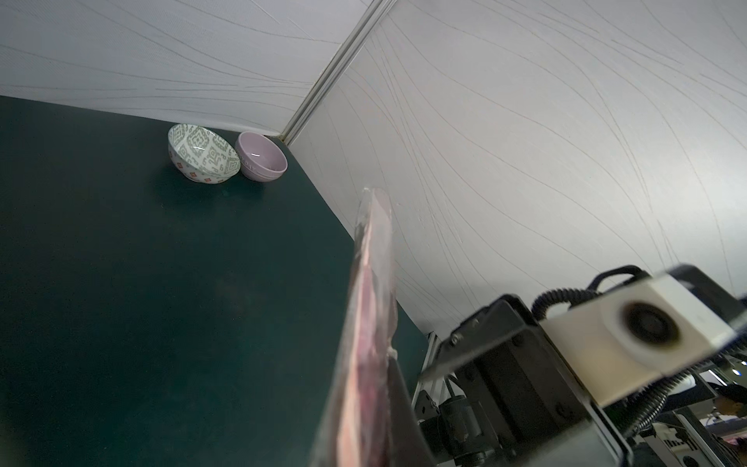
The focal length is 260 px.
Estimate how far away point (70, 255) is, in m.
0.295
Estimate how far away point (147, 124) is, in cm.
47.4
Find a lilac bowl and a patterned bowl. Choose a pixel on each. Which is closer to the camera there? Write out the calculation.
Lilac bowl: pixel (265, 151), depth: about 61.1 cm
Patterned bowl: pixel (203, 156), depth: about 47.2 cm
Compare the depths: 47.2 < 61.1
Answer: patterned bowl
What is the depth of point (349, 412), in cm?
6.8
